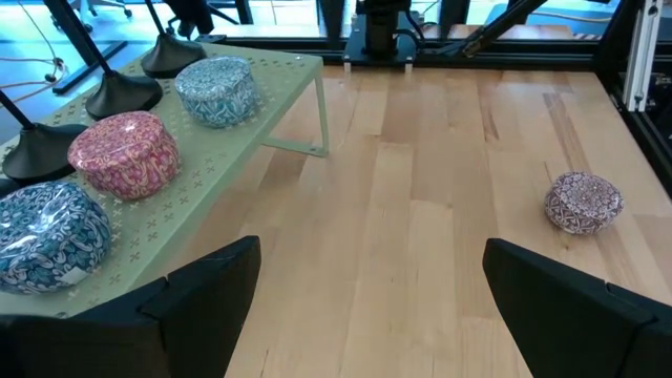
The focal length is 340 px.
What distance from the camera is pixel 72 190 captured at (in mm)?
198

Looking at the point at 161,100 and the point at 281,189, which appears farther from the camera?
the point at 281,189

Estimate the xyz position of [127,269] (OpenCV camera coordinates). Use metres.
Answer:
(-0.128, 0.047, 0.204)

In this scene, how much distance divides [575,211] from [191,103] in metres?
0.36

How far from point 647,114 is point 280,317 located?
555 millimetres

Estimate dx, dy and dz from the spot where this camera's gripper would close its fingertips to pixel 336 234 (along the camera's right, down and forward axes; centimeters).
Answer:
(-1.3, 2.8, 26.8)

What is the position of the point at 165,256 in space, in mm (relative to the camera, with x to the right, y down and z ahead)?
(-111, 41, 217)

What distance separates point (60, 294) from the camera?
0.20 meters

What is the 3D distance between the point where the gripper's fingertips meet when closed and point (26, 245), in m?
0.18

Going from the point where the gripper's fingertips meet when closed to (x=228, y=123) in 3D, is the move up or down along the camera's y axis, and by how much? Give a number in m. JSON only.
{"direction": "up", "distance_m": 0.077}

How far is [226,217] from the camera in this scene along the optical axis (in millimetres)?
404

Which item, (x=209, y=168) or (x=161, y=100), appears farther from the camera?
(x=161, y=100)

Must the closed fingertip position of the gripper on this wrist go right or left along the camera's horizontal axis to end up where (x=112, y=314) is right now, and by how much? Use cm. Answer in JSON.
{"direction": "left", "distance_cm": 4.9}

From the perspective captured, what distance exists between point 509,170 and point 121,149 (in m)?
0.41

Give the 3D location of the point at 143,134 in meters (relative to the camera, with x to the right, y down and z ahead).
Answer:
(-0.132, -0.039, 0.227)

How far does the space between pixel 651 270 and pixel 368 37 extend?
0.50 metres

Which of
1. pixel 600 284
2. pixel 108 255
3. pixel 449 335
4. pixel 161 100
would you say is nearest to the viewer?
pixel 600 284

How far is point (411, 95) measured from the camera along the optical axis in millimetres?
544

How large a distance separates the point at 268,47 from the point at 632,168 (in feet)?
2.07

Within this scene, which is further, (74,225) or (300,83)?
(300,83)

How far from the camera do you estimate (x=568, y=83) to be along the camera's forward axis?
538mm

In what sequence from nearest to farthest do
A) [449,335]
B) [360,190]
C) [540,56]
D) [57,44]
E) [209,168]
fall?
[209,168] < [449,335] < [360,190] < [540,56] < [57,44]

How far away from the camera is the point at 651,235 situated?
1.144 feet

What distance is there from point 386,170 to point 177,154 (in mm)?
257

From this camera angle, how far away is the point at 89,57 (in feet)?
8.42

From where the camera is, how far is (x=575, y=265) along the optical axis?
33.2 centimetres

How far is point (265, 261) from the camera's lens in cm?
36.0
